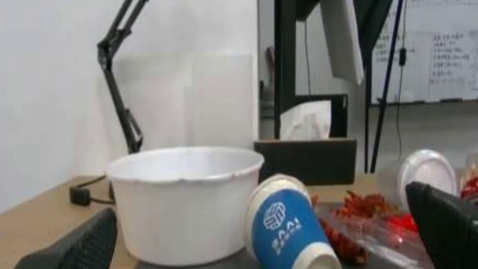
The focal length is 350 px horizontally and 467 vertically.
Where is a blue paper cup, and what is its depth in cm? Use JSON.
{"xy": [284, 233], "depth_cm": 34.9}
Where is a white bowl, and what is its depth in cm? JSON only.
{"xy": [183, 197], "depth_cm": 40.2}
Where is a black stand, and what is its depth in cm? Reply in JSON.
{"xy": [111, 44], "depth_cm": 76.9}
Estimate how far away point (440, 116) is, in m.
2.826
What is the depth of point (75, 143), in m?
0.925
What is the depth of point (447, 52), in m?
2.514
